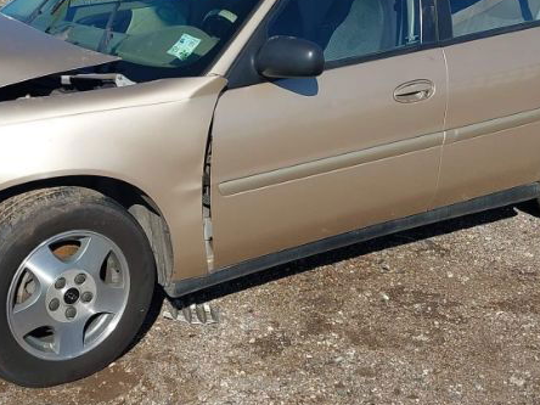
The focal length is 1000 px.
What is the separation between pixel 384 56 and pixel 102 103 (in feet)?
4.43

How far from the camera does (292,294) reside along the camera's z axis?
463 cm

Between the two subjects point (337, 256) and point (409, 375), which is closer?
point (409, 375)

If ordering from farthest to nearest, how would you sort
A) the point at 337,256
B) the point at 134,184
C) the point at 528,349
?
1. the point at 337,256
2. the point at 528,349
3. the point at 134,184

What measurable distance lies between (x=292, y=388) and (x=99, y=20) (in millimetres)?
1795

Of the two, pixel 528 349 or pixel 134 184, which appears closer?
pixel 134 184

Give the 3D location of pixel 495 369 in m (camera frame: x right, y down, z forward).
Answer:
(0.90, 0.66, 4.10)

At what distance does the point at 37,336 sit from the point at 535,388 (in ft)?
6.29

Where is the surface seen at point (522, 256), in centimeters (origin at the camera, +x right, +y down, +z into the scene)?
(128, 27, 523)

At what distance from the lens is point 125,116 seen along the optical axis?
3568 millimetres

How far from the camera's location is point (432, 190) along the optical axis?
4617 mm

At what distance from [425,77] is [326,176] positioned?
0.67m

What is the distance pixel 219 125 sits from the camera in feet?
12.3

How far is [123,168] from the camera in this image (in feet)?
11.7

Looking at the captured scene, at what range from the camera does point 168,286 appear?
390 cm

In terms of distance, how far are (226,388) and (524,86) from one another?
83.2 inches

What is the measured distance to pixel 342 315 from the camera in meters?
4.46

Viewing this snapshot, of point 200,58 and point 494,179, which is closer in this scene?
point 200,58

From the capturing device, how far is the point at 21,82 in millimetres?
3528

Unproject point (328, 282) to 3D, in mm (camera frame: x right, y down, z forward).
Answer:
(275, 378, 4784)

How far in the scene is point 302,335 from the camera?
4.26 m

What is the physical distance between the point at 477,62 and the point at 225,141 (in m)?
1.43

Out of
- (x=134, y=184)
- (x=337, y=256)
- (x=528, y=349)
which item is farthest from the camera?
(x=337, y=256)
